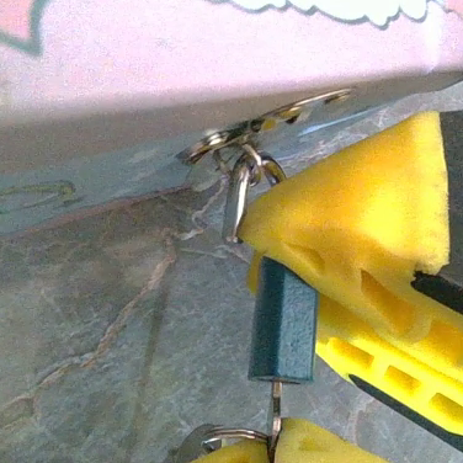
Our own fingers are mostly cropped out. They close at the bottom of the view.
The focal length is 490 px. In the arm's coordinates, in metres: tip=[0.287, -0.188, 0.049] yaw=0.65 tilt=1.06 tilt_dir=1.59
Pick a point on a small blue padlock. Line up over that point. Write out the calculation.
Small blue padlock: pixel (283, 325)
Going straight down, the gripper lands at: (161, 446)
Gap right in the picture: about -0.009 m (as if seen from straight overhead; perspective puts the point's pixel right of the landing spot)
Gap up in the picture: about 0.021 m
Picture right, in the arm's axes = (cos(yaw), sin(yaw)) = (cos(0.65), sin(0.65)) = (0.796, 0.605)
Picture up, in the arm's axes = (-sin(yaw), cos(yaw)) = (-0.605, 0.796)
Move = gap right * picture right + gap up * picture up = -0.009 * (0.796, 0.605) + 0.021 * (-0.605, 0.796) = (-0.020, 0.011) m
New position = tip + move = (0.287, -0.188) + (-0.020, 0.011) = (0.267, -0.177) m
Length of the move = sqrt((-0.020)^2 + 0.011^2) = 0.023 m
Already lined up (within 0.02 m)? 0.023 >= 0.02, so no
